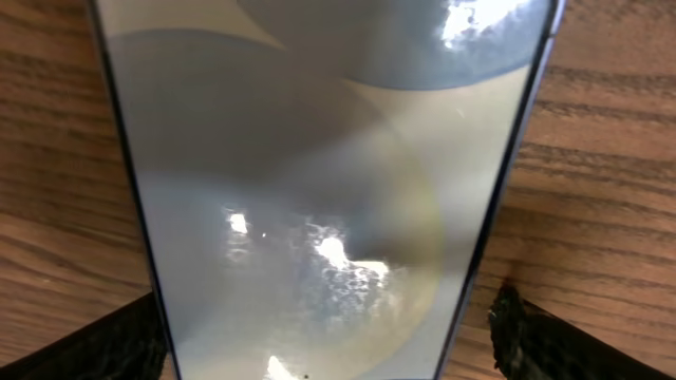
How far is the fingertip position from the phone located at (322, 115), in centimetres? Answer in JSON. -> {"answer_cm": 5.5}
